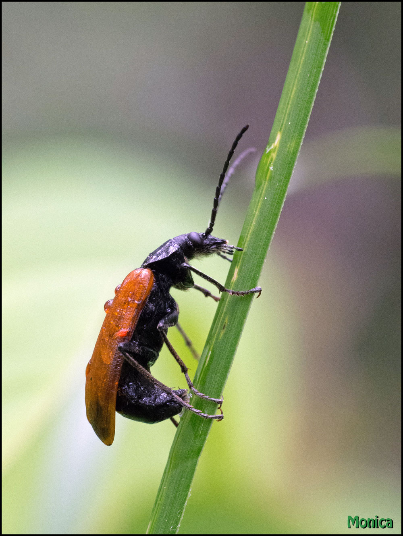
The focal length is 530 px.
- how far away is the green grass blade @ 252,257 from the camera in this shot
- 2.0 cm
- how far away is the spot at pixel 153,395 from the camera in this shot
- 2.7 cm
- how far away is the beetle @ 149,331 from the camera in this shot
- 2.9 cm
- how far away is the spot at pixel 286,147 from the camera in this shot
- 1.9 cm
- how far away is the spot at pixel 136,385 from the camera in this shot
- 2.7 cm
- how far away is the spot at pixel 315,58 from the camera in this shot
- 1.8 cm
